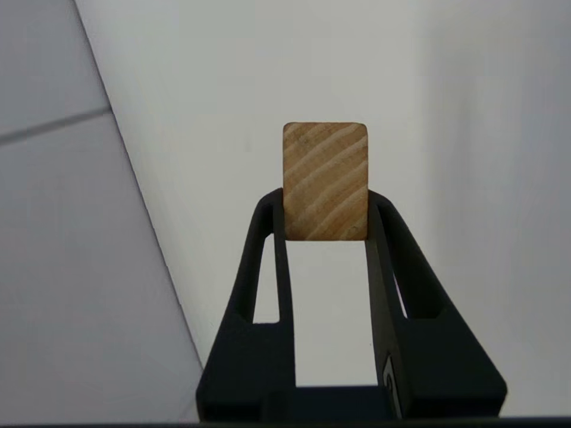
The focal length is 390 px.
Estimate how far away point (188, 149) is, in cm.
38.7
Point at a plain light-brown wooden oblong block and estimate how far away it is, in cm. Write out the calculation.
Location: (323, 144)
Edges: (325, 122), (325, 240)
Apparent span = 240 - 122 = 118 px
Real span: about 3.5 cm
Depth = focal length * real span / apparent span = 390 * 3.5 / 118 = 11.6 cm
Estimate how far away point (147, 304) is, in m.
0.46
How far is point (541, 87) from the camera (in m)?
0.25
